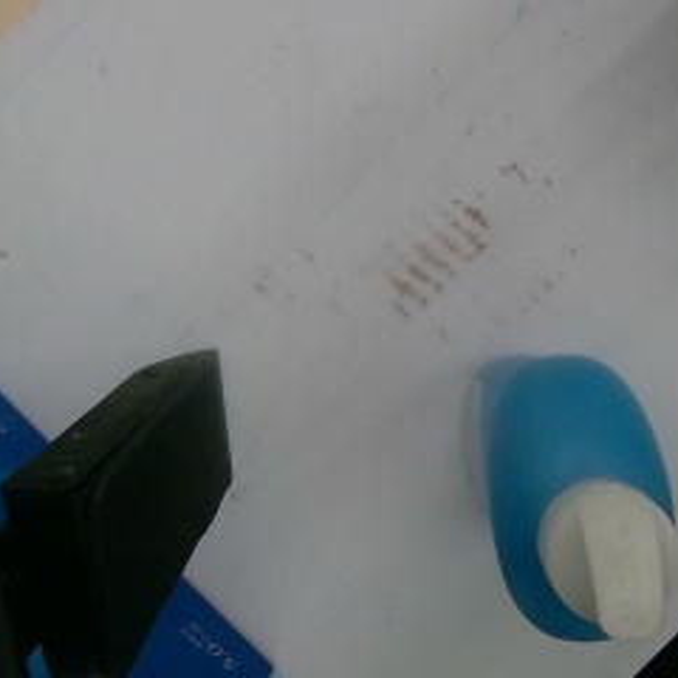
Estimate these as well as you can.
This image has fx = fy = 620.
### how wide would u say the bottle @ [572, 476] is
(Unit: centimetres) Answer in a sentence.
Measured across, the bottle @ [572, 476] comes to 4.9 centimetres.

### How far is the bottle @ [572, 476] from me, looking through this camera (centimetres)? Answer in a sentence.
Measured from the camera, the bottle @ [572, 476] is 16.3 centimetres away.

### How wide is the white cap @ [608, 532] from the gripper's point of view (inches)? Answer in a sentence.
Edge to edge, the white cap @ [608, 532] spans 1.2 inches.

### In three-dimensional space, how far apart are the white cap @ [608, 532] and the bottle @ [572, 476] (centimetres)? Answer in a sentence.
The segment joining the white cap @ [608, 532] and the bottle @ [572, 476] has a length of 2.2 centimetres.

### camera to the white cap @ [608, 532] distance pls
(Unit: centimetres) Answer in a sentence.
From where the picture was taken, the white cap @ [608, 532] is about 14.3 centimetres away.

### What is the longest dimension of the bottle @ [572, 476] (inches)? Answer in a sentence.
The maximum extent of the bottle @ [572, 476] is roughly 3.1 inches.

